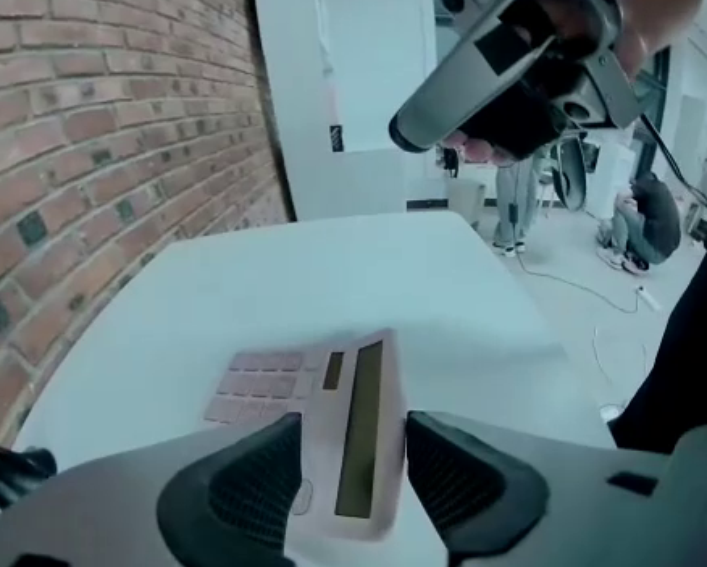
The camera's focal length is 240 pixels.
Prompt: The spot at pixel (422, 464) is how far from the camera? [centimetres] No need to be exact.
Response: about 8 centimetres

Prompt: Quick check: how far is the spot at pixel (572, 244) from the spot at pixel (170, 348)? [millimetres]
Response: about 2587 millimetres

